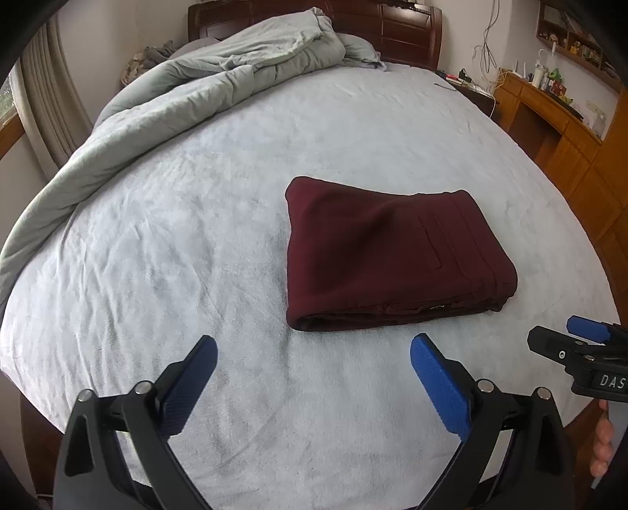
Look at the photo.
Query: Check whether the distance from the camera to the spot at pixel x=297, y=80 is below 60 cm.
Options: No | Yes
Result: No
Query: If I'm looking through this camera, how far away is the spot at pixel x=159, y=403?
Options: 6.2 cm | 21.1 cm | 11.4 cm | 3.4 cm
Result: 6.2 cm
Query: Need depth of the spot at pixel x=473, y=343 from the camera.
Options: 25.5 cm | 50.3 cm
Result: 25.5 cm
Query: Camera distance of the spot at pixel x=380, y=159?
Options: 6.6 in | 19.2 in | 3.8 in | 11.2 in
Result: 19.2 in
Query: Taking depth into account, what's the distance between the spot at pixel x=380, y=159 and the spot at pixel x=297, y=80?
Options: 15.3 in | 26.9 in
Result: 26.9 in
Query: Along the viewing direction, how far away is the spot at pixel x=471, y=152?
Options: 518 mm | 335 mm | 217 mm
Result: 518 mm
